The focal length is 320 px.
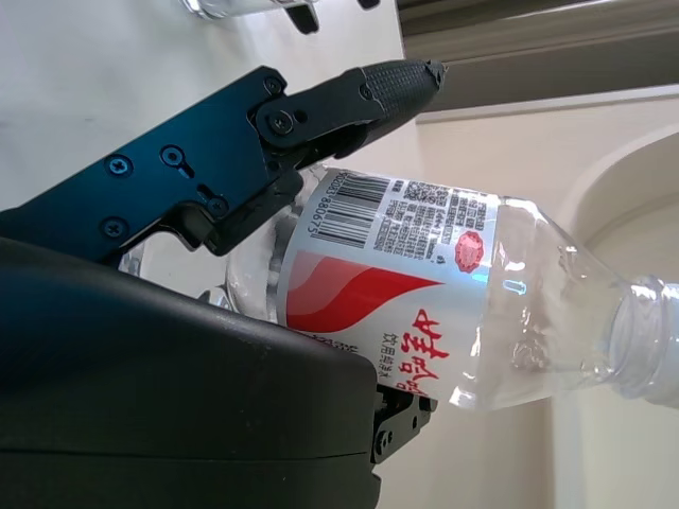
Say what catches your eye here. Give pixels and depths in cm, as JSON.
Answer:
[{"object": "label", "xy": [393, 276], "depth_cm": 8.3}]

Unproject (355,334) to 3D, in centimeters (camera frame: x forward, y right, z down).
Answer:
(8.6, 0.8, 2.3)

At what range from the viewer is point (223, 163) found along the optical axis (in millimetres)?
73

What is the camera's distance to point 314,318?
0.087 metres

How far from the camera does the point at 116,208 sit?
0.063 meters

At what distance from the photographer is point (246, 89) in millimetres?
79

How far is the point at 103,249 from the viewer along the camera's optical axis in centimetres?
6.2

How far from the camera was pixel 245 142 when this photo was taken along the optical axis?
0.076 meters

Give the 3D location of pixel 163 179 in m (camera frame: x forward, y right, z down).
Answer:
(0.068, -0.035, -0.015)

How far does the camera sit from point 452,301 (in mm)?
81

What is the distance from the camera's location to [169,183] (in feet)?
0.223
